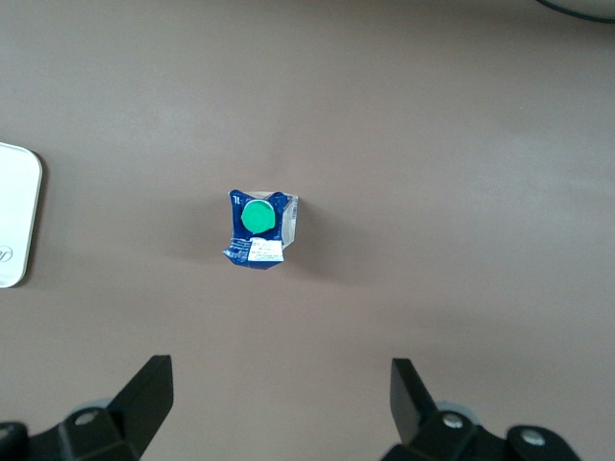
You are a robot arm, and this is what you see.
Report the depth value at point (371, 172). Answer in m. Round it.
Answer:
0.56
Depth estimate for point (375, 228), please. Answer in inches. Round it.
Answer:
22
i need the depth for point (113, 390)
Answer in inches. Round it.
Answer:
23
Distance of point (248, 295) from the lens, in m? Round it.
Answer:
0.58
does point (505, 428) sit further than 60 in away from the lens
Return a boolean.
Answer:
false
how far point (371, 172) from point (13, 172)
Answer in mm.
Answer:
543
